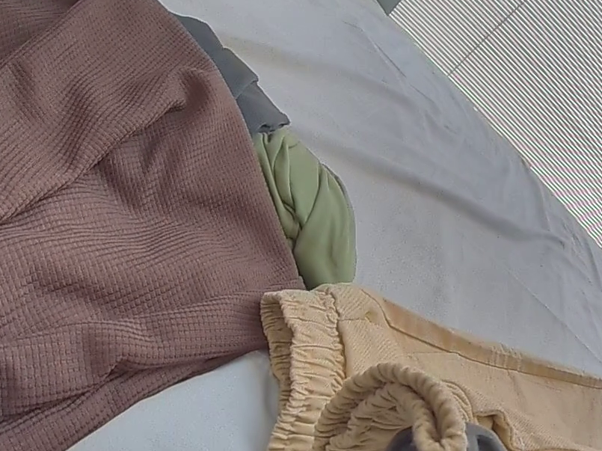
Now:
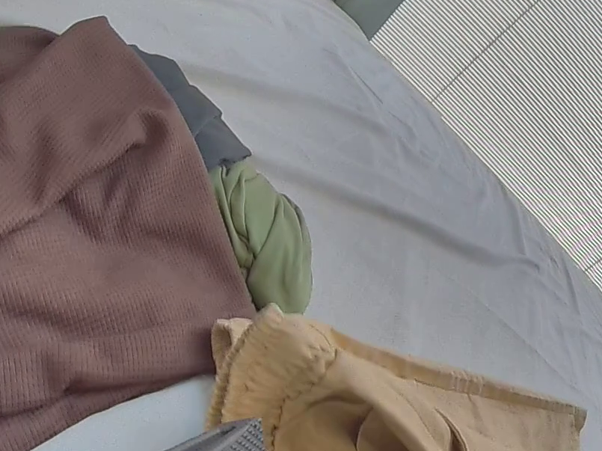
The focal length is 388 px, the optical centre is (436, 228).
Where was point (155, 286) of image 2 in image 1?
[202, 256]
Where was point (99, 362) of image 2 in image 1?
[147, 340]
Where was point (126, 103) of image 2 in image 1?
[164, 63]
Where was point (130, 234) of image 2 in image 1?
[171, 202]
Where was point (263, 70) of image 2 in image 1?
[290, 41]
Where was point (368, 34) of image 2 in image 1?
[386, 9]
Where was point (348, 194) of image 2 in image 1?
[382, 166]
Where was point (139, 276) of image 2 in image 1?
[183, 246]
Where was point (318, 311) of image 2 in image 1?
[365, 284]
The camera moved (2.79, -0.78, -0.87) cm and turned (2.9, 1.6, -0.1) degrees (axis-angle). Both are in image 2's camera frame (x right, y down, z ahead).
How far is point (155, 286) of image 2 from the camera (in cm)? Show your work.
Same point in image 1: (202, 256)
Lens distortion: too large to triangulate
Depth by eye ≈ 17.0 cm
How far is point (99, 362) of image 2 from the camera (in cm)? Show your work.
Same point in image 1: (147, 340)
Lens distortion: too large to triangulate
Depth by eye ≈ 12.2 cm
